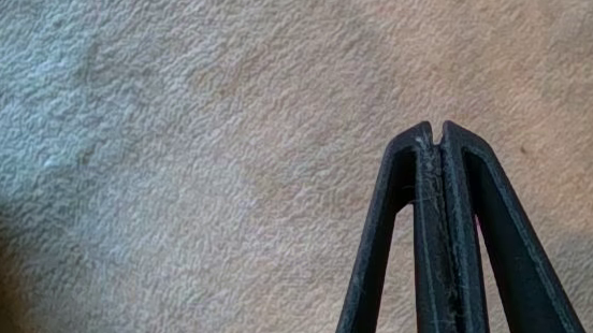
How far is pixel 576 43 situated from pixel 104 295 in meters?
0.502

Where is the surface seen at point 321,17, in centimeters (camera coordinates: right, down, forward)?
(2.6, -13.8, 66.5)

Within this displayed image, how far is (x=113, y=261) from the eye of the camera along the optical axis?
67.4cm

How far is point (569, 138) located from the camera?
25.05 inches

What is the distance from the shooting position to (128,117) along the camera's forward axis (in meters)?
0.679

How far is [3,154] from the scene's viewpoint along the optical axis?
690 millimetres

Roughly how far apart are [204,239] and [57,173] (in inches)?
5.94

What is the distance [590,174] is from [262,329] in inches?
13.37

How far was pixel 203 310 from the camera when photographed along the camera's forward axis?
2.177 ft

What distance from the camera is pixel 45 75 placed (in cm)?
69.0

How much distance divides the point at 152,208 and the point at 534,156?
361 millimetres

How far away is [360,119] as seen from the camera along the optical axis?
657mm

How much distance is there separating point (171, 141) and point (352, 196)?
177 millimetres

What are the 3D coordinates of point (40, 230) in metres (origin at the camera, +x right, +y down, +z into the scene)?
(-0.236, 0.061, 0.683)

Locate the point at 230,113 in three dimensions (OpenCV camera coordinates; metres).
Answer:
(-0.059, -0.048, 0.670)

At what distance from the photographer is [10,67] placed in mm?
694

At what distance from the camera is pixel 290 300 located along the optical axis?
656 mm

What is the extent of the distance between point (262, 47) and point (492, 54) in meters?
0.216
